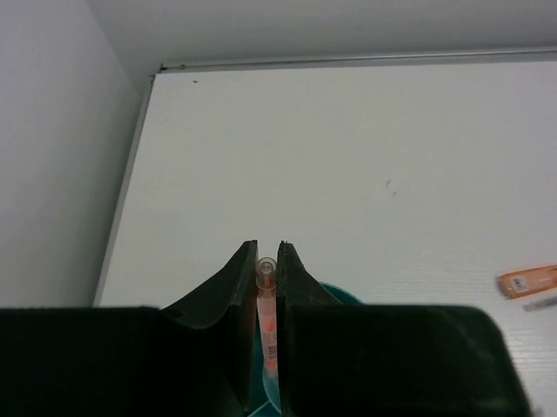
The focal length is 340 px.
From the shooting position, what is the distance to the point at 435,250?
0.398 metres

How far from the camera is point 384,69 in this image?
1.753ft

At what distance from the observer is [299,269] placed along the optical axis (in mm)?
108

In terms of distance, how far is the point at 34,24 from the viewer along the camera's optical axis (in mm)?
417

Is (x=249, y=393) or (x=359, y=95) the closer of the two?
(x=249, y=393)

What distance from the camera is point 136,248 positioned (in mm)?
422

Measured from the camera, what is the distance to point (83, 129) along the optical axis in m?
0.504

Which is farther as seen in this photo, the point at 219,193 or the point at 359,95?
the point at 359,95

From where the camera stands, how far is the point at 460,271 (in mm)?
386

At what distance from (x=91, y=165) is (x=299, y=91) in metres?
0.339

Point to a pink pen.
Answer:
(267, 305)

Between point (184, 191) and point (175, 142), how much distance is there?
86 millimetres

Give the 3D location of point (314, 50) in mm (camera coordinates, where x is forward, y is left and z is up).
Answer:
(586, -57, 273)

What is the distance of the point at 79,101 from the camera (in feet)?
1.624

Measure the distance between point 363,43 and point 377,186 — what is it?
0.933ft

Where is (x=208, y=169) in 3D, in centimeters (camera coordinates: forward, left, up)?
(46.7, 10.0, 5.3)

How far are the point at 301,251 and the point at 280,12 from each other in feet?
1.249

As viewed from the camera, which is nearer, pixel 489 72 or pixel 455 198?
pixel 455 198
